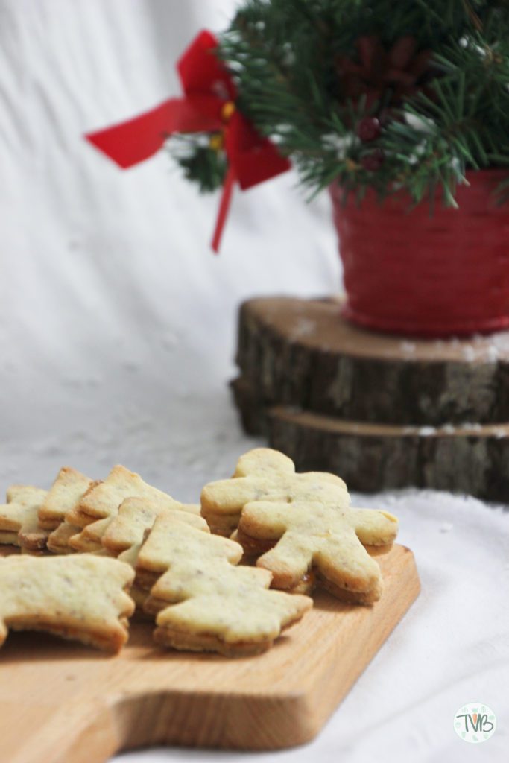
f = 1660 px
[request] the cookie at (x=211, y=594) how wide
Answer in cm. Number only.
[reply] 5.1
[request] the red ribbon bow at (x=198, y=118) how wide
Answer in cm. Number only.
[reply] 9.5
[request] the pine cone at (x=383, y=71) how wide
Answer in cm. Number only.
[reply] 3.8
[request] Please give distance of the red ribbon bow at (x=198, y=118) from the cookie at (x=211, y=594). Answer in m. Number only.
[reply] 0.309
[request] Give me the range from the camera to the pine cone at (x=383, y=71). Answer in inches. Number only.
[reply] 27.1
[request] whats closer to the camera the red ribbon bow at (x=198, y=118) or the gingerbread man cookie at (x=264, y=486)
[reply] gingerbread man cookie
